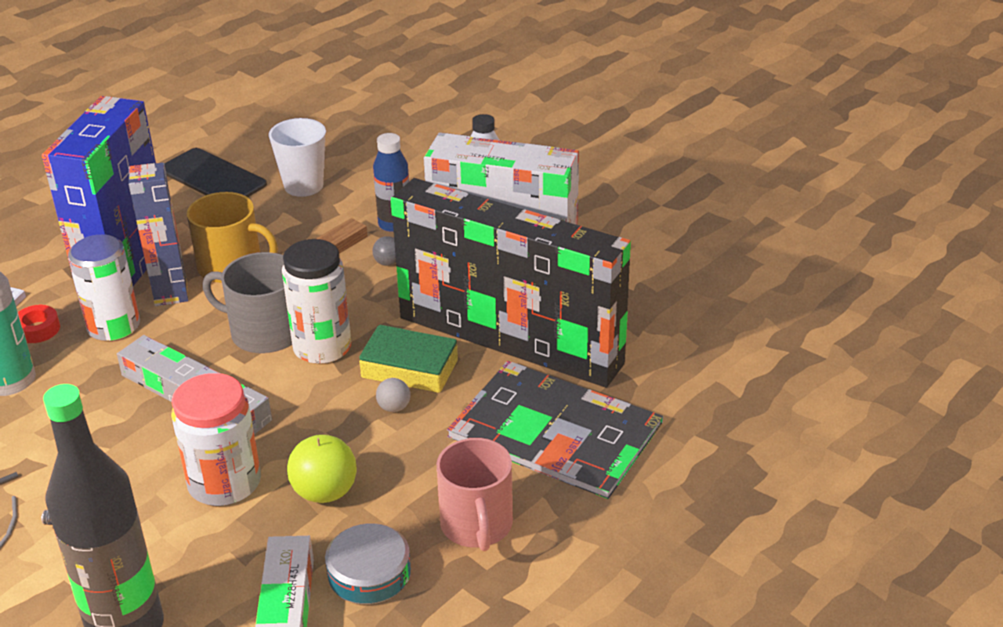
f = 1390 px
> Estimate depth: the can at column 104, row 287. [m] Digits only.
1.68
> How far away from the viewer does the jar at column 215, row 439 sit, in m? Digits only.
1.44
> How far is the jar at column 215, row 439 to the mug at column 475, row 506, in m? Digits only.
0.28
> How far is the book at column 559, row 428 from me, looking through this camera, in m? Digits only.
1.58
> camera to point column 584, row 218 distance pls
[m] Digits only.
1.94
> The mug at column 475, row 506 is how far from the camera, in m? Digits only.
1.42
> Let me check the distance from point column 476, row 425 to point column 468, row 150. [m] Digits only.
0.34
